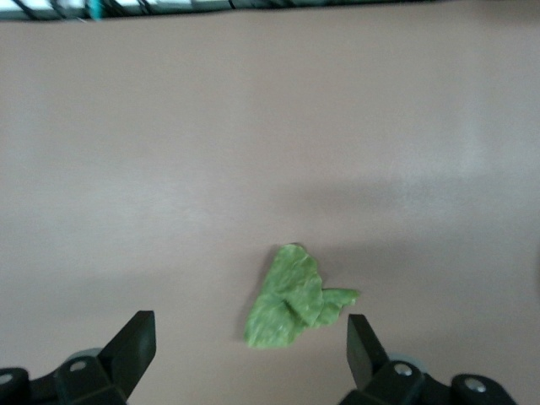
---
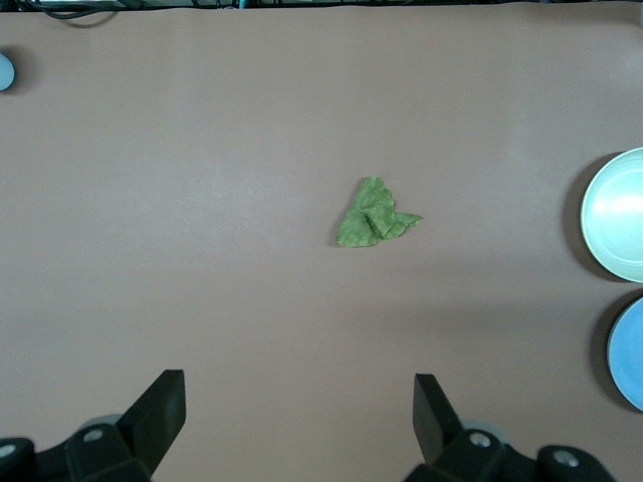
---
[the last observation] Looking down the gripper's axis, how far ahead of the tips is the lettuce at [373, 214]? roughly 42.1 centimeters
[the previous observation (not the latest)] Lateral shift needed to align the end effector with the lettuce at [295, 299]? right by 3.4 centimeters
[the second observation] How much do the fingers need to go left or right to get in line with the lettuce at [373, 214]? right by 8.3 centimeters
